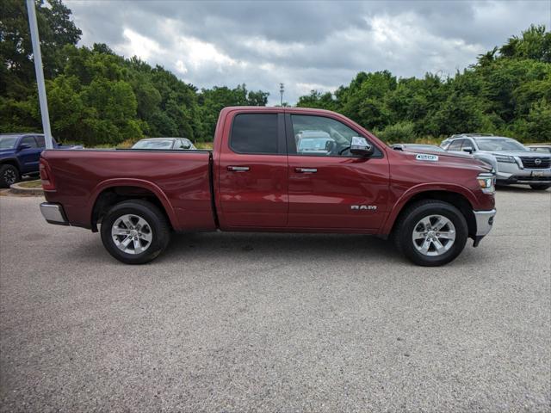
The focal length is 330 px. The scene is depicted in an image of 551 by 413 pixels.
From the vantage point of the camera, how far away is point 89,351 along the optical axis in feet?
8.23

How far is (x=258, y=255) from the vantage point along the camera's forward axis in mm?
4590

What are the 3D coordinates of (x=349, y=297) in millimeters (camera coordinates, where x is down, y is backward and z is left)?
(946, -3400, -766)

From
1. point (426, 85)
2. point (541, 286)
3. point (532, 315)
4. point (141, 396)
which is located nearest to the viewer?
point (141, 396)

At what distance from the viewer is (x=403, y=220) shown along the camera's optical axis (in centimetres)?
419

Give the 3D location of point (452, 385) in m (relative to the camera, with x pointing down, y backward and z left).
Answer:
(1.20, -2.20, -1.19)

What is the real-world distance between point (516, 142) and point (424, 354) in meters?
12.7

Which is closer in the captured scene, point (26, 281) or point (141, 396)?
point (141, 396)

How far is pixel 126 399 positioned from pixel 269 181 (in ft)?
8.80

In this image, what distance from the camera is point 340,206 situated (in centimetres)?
412

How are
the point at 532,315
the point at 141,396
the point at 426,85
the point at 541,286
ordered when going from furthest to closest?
the point at 426,85 > the point at 541,286 > the point at 532,315 > the point at 141,396

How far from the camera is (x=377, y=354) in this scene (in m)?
2.50

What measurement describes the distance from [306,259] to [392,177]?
5.10ft

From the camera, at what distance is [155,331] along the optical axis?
2.77 meters

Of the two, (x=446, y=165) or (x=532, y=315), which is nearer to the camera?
(x=532, y=315)

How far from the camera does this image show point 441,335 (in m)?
2.74

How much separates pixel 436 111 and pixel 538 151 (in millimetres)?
25148

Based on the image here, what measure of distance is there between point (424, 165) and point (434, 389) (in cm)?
272

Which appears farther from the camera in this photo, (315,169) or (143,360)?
(315,169)

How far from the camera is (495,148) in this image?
11.8m

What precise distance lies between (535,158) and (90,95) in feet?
132

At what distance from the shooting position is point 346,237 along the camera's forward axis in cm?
554

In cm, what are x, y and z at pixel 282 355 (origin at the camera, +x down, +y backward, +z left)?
(113, -247, -6)
